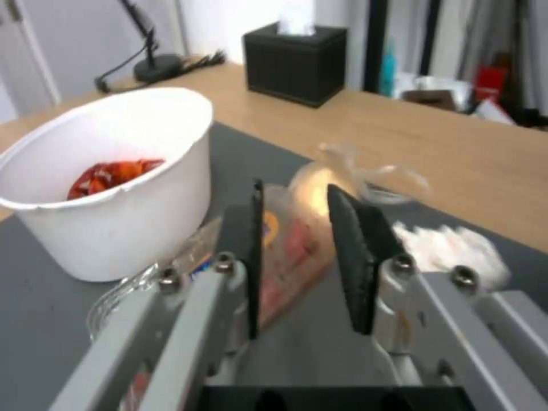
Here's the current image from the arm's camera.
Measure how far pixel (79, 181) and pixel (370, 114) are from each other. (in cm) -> about 46.8 cm
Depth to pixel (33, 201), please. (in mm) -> about 311 mm
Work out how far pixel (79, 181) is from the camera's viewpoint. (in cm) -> about 36.6 cm
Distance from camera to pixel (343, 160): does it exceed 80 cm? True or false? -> false
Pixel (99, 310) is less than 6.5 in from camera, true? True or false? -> false
